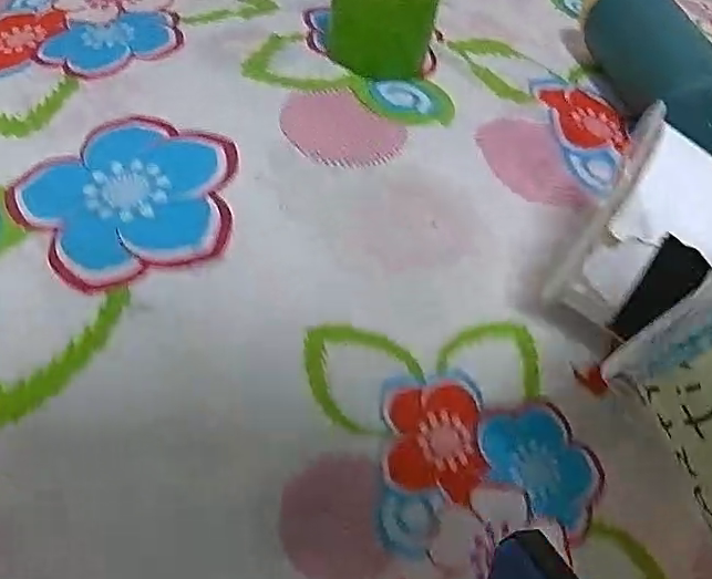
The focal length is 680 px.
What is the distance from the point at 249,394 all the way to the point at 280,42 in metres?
0.208

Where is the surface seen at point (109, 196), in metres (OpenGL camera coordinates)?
(-0.089, 0.035, -0.236)

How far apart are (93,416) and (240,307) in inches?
2.30

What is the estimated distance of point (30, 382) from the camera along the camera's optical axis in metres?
0.179

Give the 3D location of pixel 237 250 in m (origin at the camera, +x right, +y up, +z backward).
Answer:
(-0.040, 0.013, -0.227)

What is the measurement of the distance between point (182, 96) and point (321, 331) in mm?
140

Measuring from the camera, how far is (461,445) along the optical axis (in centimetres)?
19.1

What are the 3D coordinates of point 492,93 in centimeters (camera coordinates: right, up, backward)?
(7.0, 9.7, -32.7)

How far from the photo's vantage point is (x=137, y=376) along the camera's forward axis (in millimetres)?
187

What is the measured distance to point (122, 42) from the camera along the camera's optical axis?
12.36 inches

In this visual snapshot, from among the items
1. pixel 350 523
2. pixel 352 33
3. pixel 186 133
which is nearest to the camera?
pixel 350 523

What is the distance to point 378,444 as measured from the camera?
0.186 meters

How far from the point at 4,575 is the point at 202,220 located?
0.450 feet

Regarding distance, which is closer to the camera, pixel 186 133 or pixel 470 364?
pixel 470 364

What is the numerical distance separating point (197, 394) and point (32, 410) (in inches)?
1.88

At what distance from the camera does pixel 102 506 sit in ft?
0.523

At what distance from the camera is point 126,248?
0.220m

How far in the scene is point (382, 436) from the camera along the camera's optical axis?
0.618 ft

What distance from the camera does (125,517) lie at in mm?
159

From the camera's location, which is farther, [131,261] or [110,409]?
[131,261]

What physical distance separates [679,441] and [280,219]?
0.160 meters

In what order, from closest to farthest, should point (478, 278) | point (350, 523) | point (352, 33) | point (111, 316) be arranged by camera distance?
point (350, 523), point (111, 316), point (478, 278), point (352, 33)

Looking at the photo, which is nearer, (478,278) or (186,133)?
(478,278)
